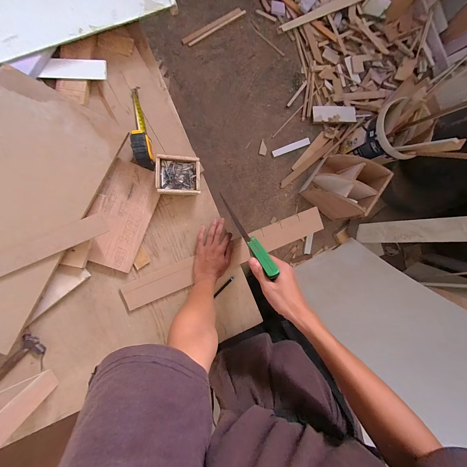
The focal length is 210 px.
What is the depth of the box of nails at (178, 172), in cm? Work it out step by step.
Edges: (155, 174), (200, 174)
Real span ≈ 12.2 cm
Span in pixels = 200 - 155 = 45 px
Depth = focal length · real span / span in pixels = 210 · 12.2 / 45 = 56.9 cm
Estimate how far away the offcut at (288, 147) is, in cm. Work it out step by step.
Edges: (271, 154), (309, 140)
Real span ≈ 27.6 cm
Span in pixels = √((309 - 271)² + (154 - 140)²) = 40 px
Depth = focal length · real span / span in pixels = 210 · 27.6 / 40 = 144.9 cm
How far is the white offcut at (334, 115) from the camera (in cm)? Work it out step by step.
Edges: (312, 114), (355, 114)
Real span ≈ 29.4 cm
Span in pixels = 355 - 312 = 43 px
Depth = focal length · real span / span in pixels = 210 · 29.4 / 43 = 143.6 cm
